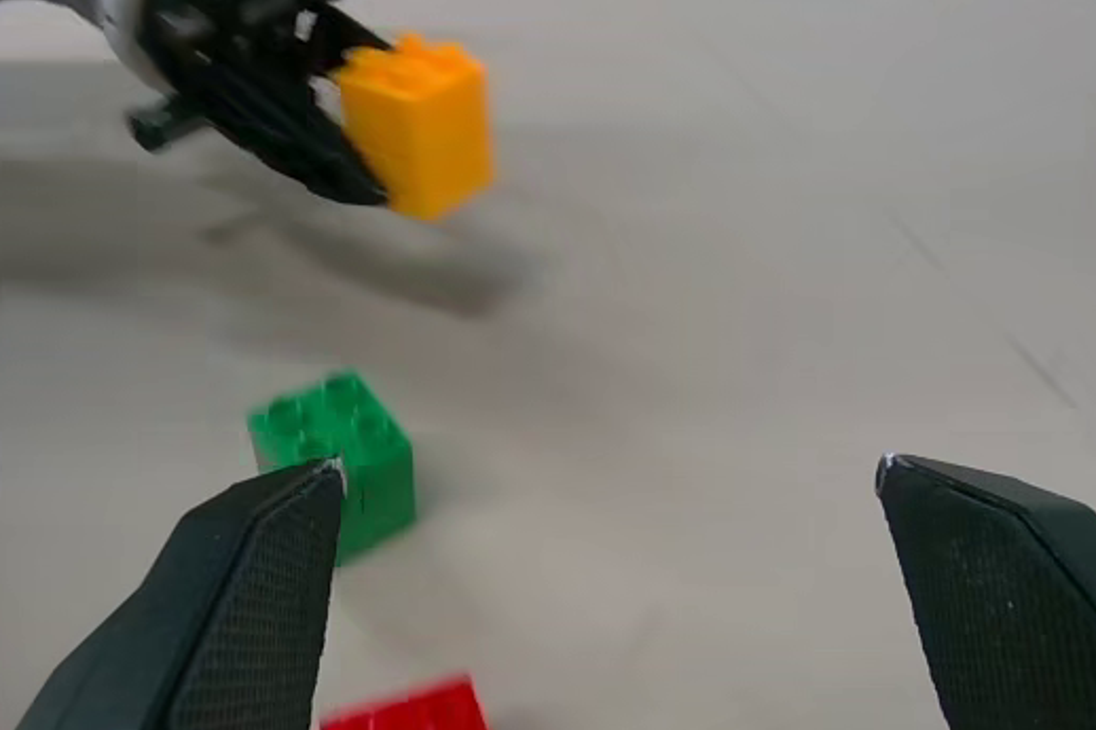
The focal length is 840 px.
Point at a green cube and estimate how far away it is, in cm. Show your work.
Pixel: (329, 420)
Opposite edges: (290, 394), (392, 531)
Apparent size = √((392 - 290)² + (531 - 394)²) = 171 px
True size ≈ 4.5 cm
Depth = focal length × true size / apparent size = 840 × 4.5 / 171 = 22.1 cm
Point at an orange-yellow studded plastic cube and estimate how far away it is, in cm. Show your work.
Pixel: (413, 100)
Opposite edges: (402, 39), (440, 215)
Apparent size = √((440 - 402)² + (215 - 39)²) = 180 px
True size ≈ 5.1 cm
Depth = focal length × true size / apparent size = 840 × 5.1 / 180 = 23.8 cm
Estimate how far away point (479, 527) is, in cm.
22.8
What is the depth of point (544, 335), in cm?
28.3
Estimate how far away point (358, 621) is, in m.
0.206
